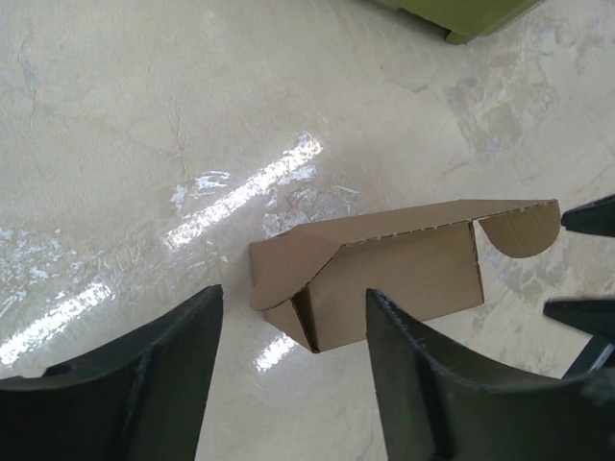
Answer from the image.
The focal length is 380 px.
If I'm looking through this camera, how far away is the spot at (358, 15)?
Its depth is about 32.8 cm.
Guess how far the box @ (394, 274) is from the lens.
Looks like 20.0 cm.
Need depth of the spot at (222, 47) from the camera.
28.4 cm.
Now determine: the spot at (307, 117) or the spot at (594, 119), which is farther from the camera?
Looks like the spot at (594, 119).
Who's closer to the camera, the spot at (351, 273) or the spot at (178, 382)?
It's the spot at (178, 382).
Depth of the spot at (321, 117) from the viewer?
The spot at (321, 117) sits about 30.6 cm away.
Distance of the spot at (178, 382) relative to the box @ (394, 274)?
Approximately 13.1 cm.
